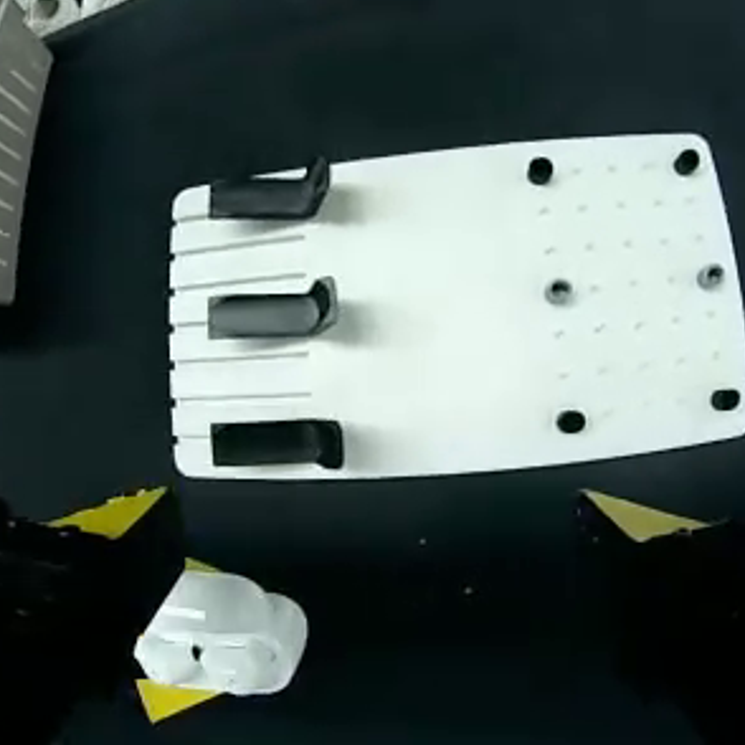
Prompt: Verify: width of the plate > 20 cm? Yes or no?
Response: no

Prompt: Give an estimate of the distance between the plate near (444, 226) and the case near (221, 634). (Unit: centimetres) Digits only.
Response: 20.2

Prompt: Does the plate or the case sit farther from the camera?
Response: plate

